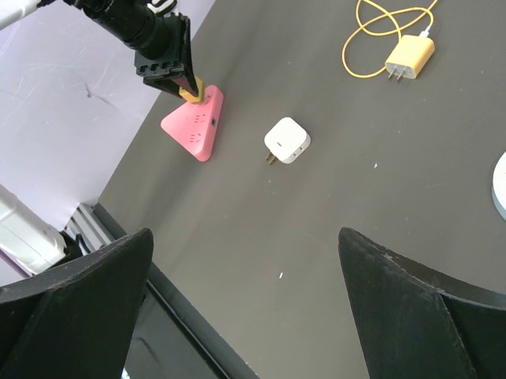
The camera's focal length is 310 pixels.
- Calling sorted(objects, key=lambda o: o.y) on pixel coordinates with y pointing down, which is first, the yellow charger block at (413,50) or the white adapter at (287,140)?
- The yellow charger block
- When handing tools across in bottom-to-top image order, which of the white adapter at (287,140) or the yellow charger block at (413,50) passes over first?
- The white adapter
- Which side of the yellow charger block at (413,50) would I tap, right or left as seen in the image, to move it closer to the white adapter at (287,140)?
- Right
